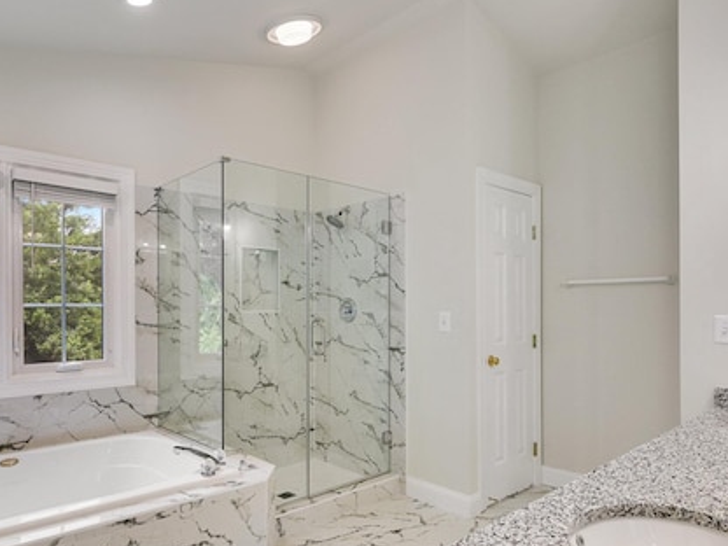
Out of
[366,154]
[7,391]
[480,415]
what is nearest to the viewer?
[7,391]

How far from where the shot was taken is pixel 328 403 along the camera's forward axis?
11.4 feet

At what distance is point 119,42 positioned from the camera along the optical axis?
283 cm

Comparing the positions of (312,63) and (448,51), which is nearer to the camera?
(448,51)

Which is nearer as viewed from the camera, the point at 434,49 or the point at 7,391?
the point at 7,391

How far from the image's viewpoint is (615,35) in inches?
128

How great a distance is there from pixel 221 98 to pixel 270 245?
41.6 inches

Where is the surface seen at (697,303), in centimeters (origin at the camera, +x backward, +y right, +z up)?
(-236, 143, -14)

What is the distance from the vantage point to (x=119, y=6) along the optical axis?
2.43 metres

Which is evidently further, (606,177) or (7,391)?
(606,177)

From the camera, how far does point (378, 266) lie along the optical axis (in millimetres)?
3572

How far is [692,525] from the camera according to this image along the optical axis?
110 cm

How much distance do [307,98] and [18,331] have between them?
98.8 inches

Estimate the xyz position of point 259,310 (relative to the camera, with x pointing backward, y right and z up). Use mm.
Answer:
(-3158, -637, -233)

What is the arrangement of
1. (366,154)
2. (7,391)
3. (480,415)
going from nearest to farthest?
(7,391) → (480,415) → (366,154)

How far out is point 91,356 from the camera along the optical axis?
2914 mm

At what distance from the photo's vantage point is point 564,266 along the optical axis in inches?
139

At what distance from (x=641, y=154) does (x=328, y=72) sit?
2168 mm

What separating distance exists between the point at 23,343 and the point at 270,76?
7.69ft

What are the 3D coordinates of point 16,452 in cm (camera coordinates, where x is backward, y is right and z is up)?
(-251, -175, -90)

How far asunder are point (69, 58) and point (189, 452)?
86.7 inches

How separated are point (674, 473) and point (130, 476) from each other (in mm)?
2516

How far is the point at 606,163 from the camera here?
3.37 metres
